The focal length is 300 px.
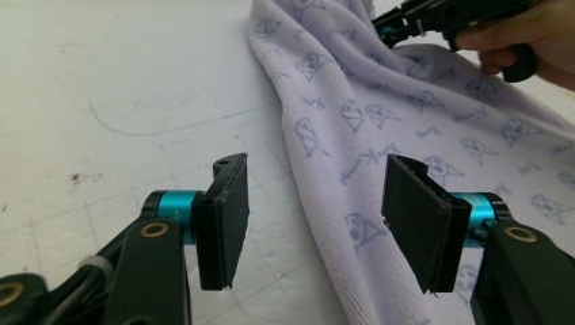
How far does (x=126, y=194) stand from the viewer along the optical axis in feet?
0.461

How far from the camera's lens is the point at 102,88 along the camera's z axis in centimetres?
18.3

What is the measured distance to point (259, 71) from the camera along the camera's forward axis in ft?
0.771

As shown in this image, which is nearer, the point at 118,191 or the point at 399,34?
the point at 118,191

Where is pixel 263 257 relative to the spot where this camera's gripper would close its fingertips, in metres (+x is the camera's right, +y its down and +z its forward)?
(-0.021, 0.037, 0.022)

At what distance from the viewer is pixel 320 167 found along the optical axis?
166 millimetres

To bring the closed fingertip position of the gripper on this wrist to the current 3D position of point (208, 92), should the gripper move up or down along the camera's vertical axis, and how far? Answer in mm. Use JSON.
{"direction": "up", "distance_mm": 56}

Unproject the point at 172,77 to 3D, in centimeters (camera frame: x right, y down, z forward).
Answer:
(-8.0, -5.9, 20.5)

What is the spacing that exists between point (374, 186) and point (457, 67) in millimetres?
192

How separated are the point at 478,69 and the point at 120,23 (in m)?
0.320

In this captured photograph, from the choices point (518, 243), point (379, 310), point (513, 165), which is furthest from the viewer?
point (513, 165)

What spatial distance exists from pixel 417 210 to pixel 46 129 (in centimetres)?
18.1

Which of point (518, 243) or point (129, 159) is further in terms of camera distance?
point (129, 159)

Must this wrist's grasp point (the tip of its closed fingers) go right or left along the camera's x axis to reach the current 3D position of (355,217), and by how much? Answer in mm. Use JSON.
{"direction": "right", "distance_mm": 26}

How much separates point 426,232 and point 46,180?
0.160m

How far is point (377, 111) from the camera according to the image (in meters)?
0.234

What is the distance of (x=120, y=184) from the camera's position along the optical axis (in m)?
0.143

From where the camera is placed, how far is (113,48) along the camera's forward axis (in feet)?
0.693

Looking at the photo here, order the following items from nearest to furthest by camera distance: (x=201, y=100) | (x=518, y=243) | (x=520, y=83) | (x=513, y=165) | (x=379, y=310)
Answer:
(x=518, y=243)
(x=379, y=310)
(x=201, y=100)
(x=513, y=165)
(x=520, y=83)

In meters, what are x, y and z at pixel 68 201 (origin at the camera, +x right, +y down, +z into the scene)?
(-0.099, 0.017, 0.132)

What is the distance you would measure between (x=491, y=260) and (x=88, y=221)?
5.78 inches

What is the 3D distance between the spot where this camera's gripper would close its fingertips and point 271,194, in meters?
0.051

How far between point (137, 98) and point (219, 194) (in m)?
0.143

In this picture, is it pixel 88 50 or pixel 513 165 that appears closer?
pixel 88 50

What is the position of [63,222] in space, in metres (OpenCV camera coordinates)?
(-0.096, 0.026, 0.125)

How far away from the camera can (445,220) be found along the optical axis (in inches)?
2.77

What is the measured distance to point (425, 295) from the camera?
141 millimetres
